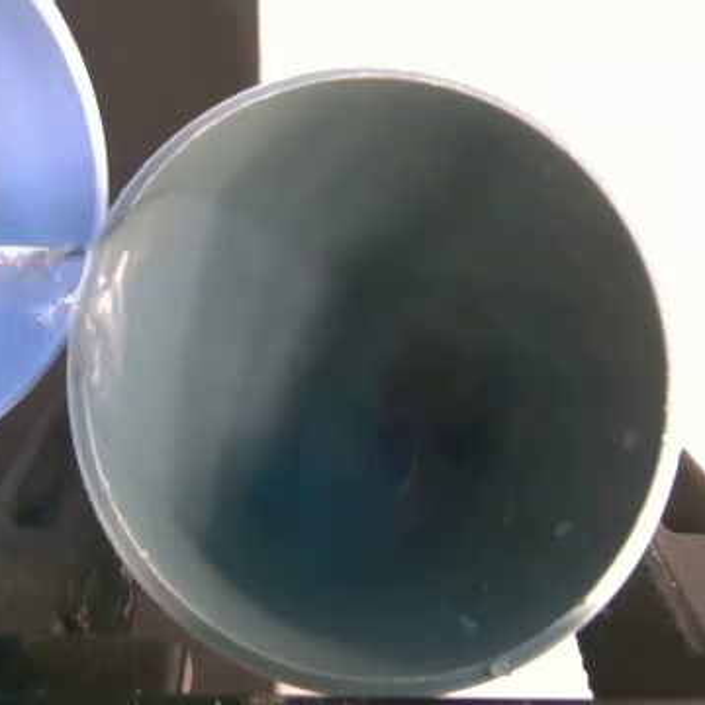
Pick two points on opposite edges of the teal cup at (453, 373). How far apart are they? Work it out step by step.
Physical span ≈ 6.7 cm
Edge pixels: (74, 422), (664, 347)
Apparent span = √((664 - 74)² + (422 - 347)²) = 595 px
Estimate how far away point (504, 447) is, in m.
0.106
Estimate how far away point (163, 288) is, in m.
0.088
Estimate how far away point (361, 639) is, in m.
0.077
